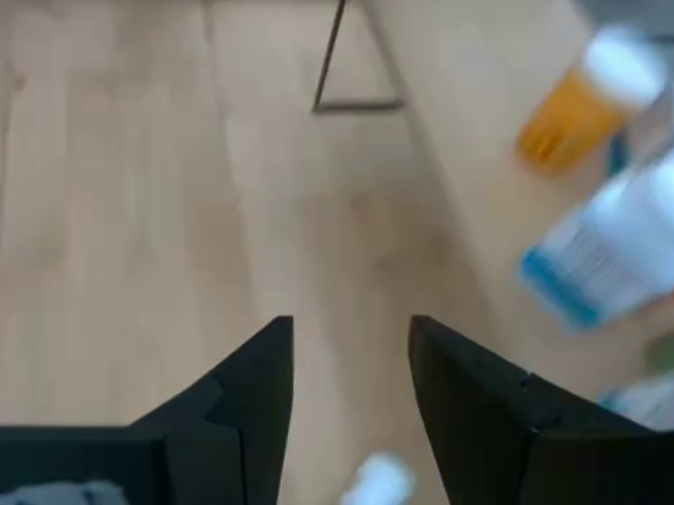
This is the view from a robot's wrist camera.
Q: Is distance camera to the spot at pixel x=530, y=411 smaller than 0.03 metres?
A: Nope.
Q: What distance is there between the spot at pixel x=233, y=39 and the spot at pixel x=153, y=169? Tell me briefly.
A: Roughly 0.195 metres in a straight line.
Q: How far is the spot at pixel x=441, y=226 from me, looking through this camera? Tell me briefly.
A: Estimated at 0.444 metres.
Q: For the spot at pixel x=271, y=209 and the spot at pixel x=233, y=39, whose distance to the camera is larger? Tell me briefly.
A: The spot at pixel x=233, y=39 is deeper.
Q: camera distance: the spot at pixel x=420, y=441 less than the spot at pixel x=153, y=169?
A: Yep.
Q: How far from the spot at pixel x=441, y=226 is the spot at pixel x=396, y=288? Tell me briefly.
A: Close to 0.086 metres.
